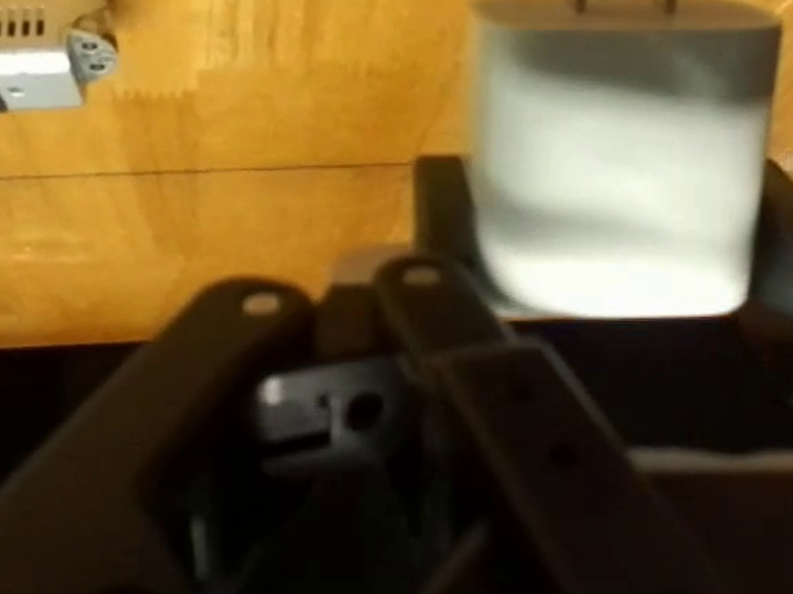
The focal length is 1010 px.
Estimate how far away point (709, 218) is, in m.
0.14
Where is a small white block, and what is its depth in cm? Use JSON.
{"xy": [629, 119], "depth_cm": 13.9}
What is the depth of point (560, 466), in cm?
8.2
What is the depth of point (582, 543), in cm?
7.4
